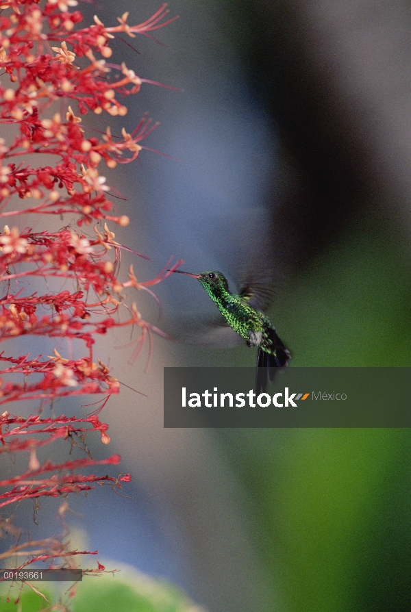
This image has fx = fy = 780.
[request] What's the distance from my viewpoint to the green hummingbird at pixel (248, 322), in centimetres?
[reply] That's 37.1 centimetres.
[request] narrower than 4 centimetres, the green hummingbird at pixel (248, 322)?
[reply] yes
